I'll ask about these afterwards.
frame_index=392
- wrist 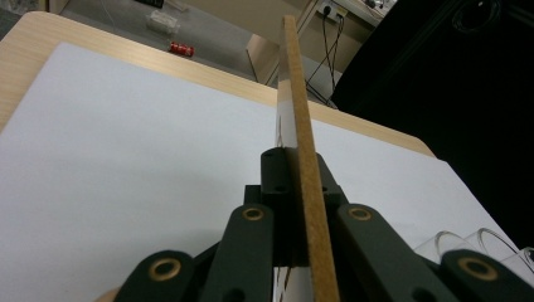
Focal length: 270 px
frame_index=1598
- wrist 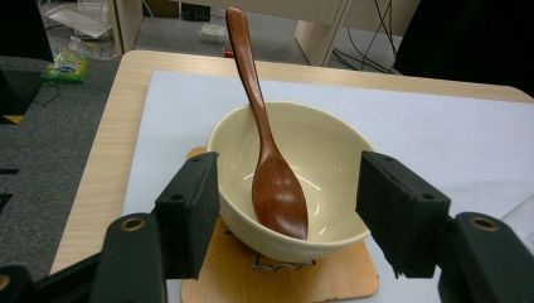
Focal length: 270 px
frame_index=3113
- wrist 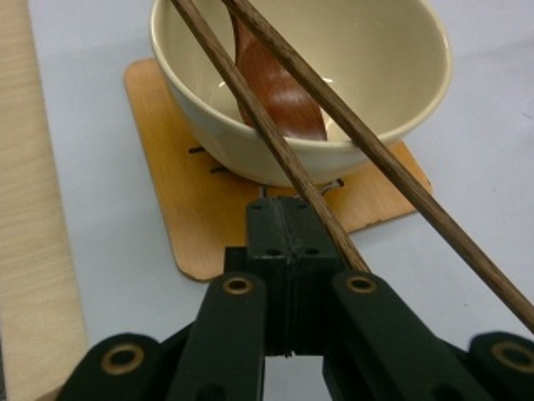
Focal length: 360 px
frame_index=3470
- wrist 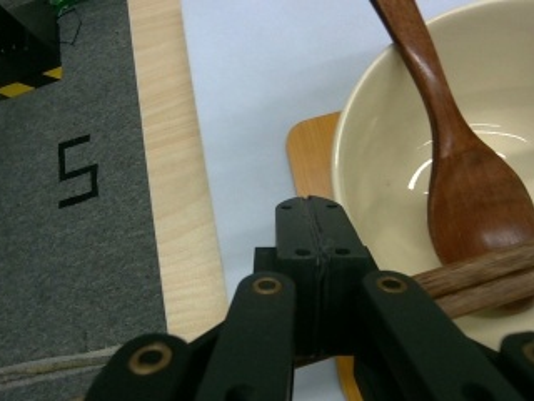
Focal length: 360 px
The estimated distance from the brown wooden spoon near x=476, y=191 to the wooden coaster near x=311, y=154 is 8cm.
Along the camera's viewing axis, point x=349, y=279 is 8cm out.
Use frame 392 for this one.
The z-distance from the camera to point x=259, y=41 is 204cm.
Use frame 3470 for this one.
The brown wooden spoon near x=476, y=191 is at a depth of 13cm.
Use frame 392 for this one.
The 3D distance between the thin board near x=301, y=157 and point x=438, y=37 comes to 158cm.
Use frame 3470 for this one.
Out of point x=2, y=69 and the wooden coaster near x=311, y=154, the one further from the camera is point x=2, y=69.
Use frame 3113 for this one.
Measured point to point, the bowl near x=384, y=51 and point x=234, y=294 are 16cm apart.
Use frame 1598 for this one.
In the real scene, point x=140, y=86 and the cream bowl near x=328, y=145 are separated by 25cm, point to point.
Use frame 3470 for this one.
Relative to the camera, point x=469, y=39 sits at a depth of 13cm.
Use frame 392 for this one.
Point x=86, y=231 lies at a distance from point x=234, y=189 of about 12cm.
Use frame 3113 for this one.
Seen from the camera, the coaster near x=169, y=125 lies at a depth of 20cm.
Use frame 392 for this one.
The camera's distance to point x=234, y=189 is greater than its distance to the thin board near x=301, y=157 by 18cm.
